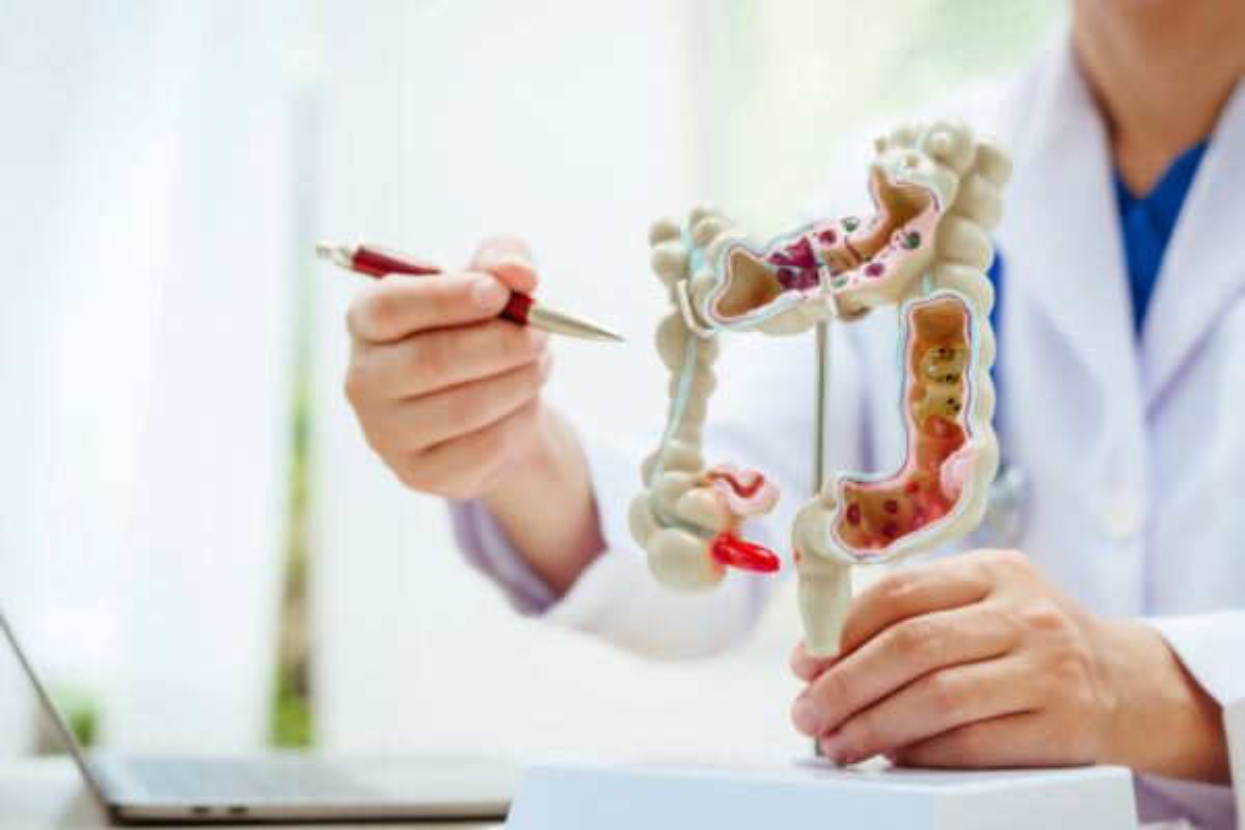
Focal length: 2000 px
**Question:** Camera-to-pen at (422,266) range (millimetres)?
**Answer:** 855

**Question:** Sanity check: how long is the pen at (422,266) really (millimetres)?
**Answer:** 135

